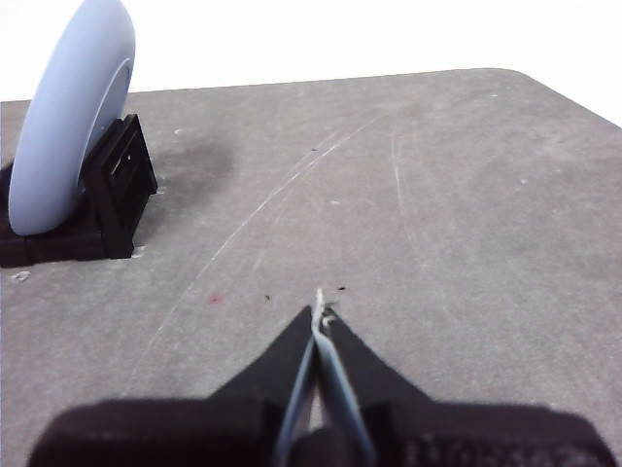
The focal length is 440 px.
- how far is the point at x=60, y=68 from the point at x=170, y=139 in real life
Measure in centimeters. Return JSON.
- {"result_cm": 30.1}
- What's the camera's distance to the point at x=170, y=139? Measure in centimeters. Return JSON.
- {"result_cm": 54.8}
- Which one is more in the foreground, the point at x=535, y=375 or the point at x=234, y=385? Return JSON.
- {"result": "point at x=234, y=385"}
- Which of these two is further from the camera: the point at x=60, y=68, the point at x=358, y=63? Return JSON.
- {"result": "point at x=358, y=63"}
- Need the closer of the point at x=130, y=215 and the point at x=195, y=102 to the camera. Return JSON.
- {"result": "point at x=130, y=215"}
